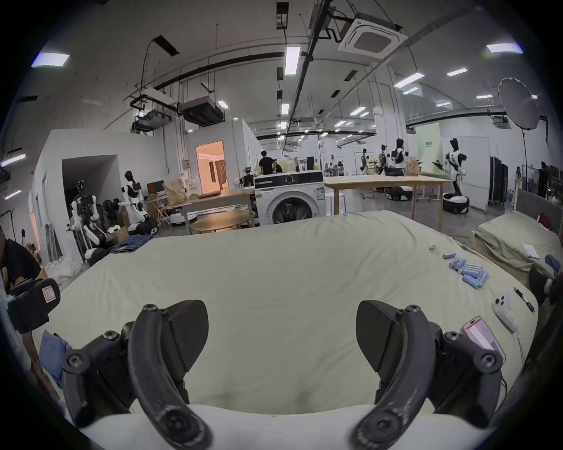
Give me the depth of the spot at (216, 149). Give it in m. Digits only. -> 5.84
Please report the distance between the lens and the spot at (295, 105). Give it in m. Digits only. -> 5.63
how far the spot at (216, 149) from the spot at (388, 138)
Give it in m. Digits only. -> 6.58
